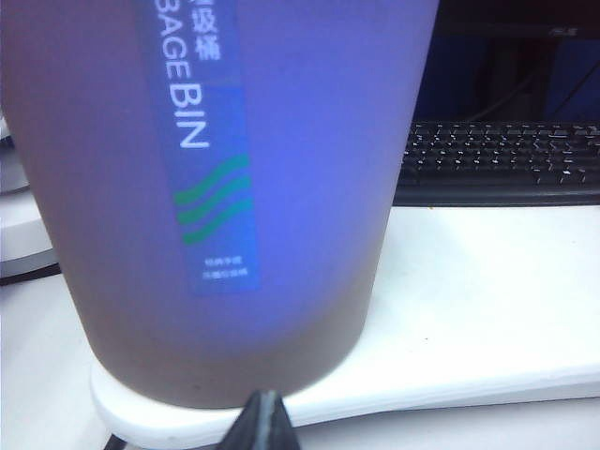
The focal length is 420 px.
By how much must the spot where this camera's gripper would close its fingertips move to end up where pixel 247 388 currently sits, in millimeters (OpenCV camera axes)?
(-18, 34, 95)

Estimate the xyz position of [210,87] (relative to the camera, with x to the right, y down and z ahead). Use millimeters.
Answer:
(-26, -37, 115)

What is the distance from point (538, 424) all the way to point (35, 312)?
35.0 centimetres

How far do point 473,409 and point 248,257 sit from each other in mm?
183

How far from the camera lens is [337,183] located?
0.481ft

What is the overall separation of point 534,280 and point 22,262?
1.308ft

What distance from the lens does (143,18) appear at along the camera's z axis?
107 millimetres

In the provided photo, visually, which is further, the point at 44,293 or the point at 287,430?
the point at 44,293

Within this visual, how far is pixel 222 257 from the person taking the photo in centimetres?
15.0

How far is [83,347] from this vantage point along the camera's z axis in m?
0.294

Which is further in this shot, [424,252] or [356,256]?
[424,252]

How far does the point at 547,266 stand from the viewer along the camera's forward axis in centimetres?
29.4

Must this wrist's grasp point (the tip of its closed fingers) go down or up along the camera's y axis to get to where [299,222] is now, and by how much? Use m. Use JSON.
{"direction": "up", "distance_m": 0.039}

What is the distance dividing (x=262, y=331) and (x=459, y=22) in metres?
0.397

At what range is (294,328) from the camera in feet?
0.585

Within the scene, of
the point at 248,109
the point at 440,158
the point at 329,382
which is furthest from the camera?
the point at 440,158

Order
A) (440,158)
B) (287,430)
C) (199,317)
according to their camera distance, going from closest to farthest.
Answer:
(287,430) → (199,317) → (440,158)

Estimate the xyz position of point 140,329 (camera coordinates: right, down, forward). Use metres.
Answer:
(-0.069, 0.042, 0.175)

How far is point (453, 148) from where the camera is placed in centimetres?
42.2

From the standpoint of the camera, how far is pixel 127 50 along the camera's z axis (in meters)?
0.112

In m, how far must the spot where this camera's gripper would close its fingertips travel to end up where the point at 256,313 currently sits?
0.072

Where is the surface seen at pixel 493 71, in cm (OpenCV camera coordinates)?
(22.2, -18.5, 51.1)

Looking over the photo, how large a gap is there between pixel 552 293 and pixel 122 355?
0.249m

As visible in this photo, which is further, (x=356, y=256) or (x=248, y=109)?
(x=356, y=256)

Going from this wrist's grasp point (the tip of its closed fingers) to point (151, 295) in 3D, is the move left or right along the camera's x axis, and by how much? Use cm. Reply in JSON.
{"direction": "left", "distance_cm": 5.0}

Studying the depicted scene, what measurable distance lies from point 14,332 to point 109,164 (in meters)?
0.247

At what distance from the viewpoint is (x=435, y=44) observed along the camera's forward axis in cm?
54.3
